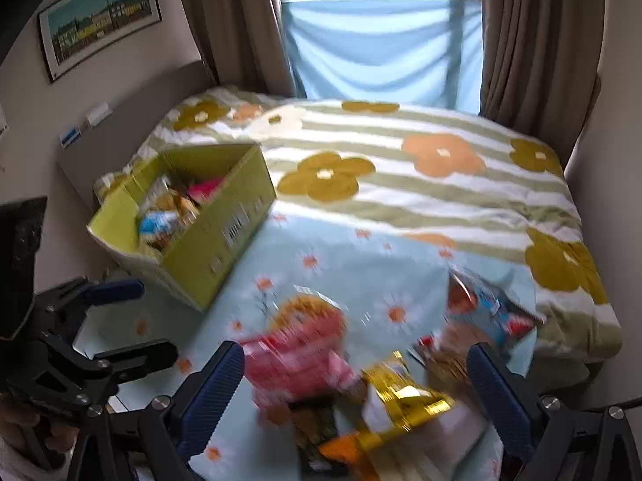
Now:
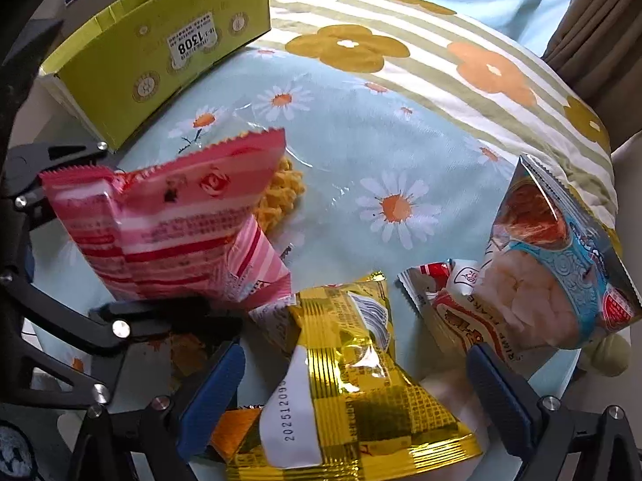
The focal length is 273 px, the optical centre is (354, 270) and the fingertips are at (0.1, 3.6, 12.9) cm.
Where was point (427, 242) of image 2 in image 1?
[418, 326]
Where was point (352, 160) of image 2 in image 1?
[365, 294]
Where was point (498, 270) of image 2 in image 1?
[447, 332]
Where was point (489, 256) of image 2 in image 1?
[444, 326]
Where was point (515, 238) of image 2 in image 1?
[453, 315]
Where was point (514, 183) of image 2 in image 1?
[450, 287]
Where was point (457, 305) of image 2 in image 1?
[437, 355]
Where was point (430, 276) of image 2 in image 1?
[424, 345]
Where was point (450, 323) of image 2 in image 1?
[441, 364]
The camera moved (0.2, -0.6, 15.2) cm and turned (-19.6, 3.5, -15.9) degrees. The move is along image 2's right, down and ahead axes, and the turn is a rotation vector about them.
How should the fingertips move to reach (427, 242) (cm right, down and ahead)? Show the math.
Same point in image 1: (418, 326)
Lens distortion: small
Corrected for the turn = (418, 326) rotated by (19.6, -3.5, 15.9) degrees = (395, 245)
Disparity in x = 395 - 427 = -32 px
Pixels from centre = 395 - 354 = 41 px
Depth = (focal length * move right - pixels from centre * move ahead) / disparity = (273 * 0.2 - 41 * 15.2) / (-32) = (54.6 - 623.2) / (-32) = -568.6 / (-32) = 17.8 cm
Right of the camera ~ 4.9 cm
Down from the camera ~ -1.9 cm
From the fingertips = (right, down, depth) - fingertips = (4.9, -1.9, 17.8) - (0.1, 3.6, 12.9) = (4.8, -5.5, 4.9) cm
Would the fingertips close on that exact spot? no
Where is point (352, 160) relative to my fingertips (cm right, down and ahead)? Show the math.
Same point in image 1: (365, 294)
Lens distortion: too large to triangulate
Depth by eye ~ 19.2 cm
Right of the camera ~ -0.1 cm
Down from the camera ~ -8.2 cm
From the fingertips = (right, down, depth) - fingertips = (-0.1, -8.2, 19.2) - (0.1, 3.6, 12.9) = (-0.2, -11.8, 6.3) cm
Would the fingertips close on that exact spot? no
